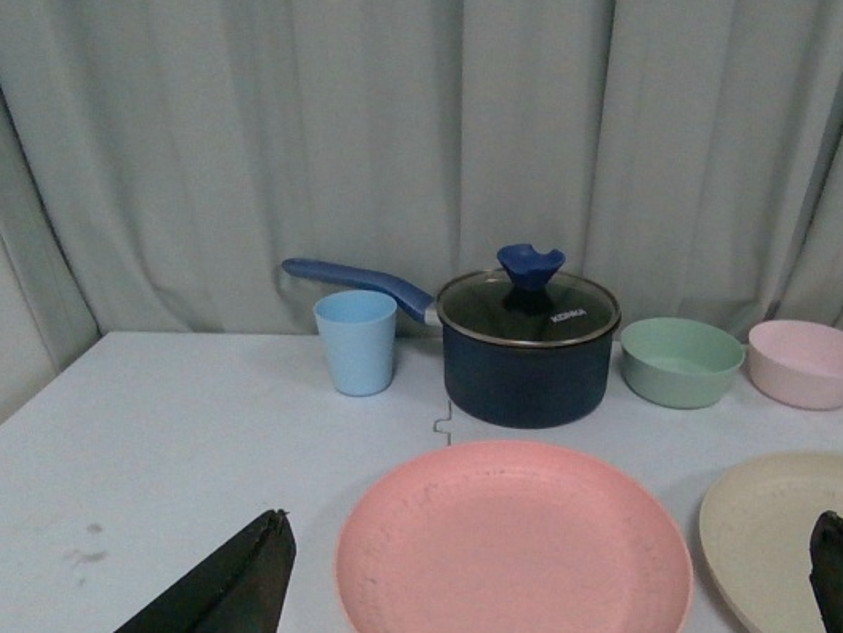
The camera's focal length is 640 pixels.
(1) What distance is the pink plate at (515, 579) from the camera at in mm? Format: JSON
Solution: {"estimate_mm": 421}
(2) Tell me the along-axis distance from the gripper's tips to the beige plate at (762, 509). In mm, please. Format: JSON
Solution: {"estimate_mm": 282}
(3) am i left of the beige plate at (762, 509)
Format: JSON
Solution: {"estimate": true}
